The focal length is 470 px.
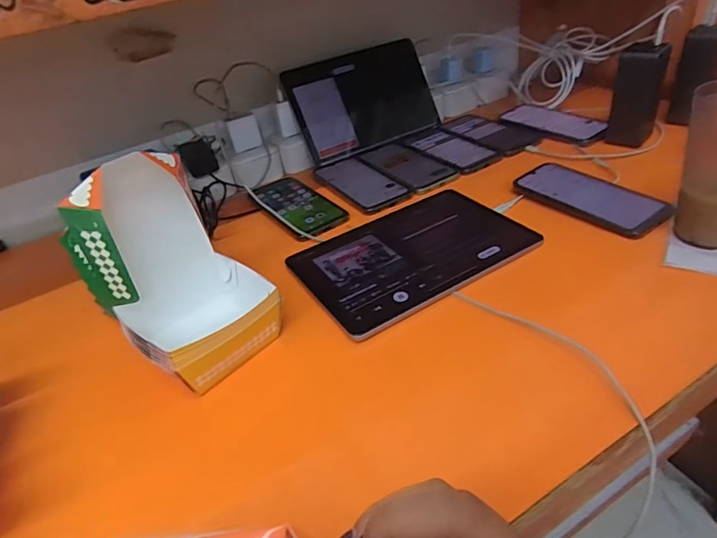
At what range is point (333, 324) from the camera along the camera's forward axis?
455 mm

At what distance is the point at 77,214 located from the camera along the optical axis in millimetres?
374

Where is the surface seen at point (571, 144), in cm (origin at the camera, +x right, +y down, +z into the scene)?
(31.9, -18.7, 70.8)

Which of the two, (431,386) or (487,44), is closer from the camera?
(431,386)

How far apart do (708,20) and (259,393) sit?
0.776 metres

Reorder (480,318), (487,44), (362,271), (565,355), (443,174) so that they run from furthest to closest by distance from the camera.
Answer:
(487,44) > (443,174) > (362,271) > (480,318) > (565,355)

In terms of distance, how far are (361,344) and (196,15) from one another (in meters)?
0.570

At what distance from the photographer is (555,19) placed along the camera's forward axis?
0.917m

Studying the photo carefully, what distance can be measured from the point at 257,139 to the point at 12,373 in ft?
1.496

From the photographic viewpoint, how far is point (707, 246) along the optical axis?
474mm

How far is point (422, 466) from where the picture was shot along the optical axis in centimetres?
38.9

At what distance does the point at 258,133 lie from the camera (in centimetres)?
74.4

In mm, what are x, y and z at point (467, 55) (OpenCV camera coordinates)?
(212, -414, 914)

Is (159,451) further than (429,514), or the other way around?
(159,451)

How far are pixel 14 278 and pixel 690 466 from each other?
1.388 m

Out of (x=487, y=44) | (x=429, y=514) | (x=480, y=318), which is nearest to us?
(x=429, y=514)

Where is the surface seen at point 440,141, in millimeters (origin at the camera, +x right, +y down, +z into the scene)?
(133, -207, 767)

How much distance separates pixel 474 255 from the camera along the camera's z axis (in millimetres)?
511

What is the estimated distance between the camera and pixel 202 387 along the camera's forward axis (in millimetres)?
415

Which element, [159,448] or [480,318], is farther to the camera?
[480,318]

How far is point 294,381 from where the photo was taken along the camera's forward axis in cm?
42.4

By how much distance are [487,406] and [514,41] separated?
0.830 metres

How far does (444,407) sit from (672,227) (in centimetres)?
32.0
